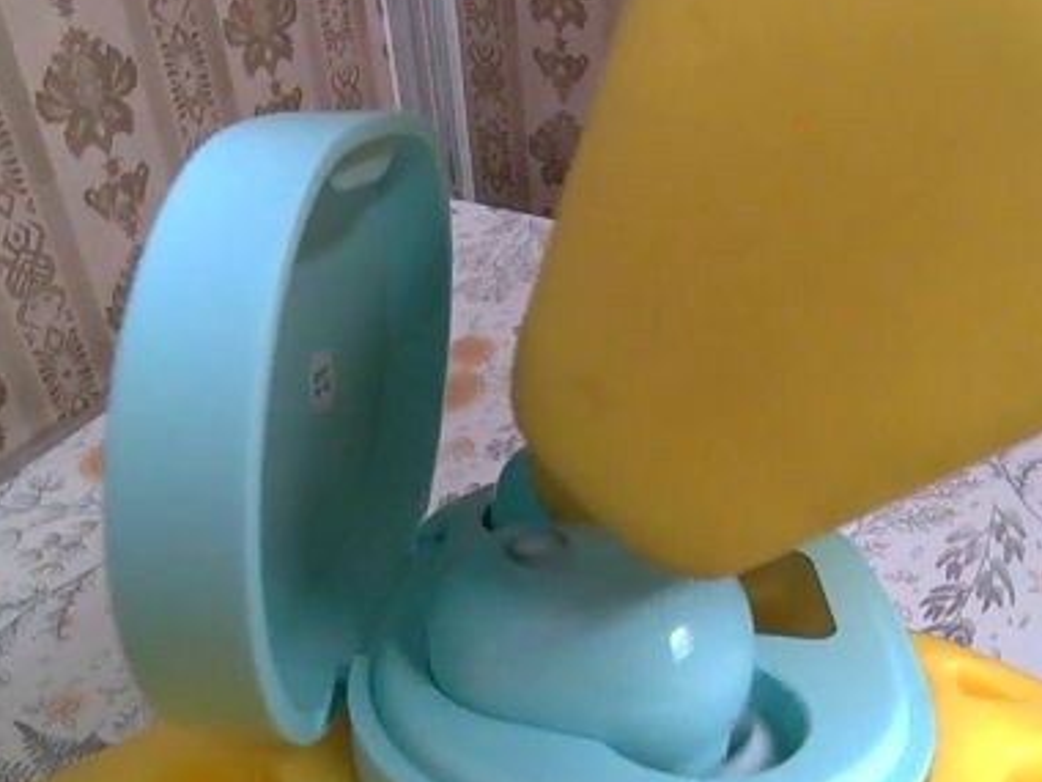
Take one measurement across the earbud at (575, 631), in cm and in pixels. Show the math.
Real size ≈ 1.9 cm
Edges: (438, 588), (749, 687)
Size in the image = √((749 - 438)² + (687 - 588)²) = 326 px
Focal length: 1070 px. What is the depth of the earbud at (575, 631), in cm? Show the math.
Depth = focal length · real size / size in the image = 1070 · 1.9 / 326 = 6.2 cm
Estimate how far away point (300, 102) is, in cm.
76.2
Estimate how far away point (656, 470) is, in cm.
5.3
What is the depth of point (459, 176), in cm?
89.6
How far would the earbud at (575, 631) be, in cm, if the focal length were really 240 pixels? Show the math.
Depth = focal length · real size / size in the image = 240 · 1.9 / 326 = 1.4 cm
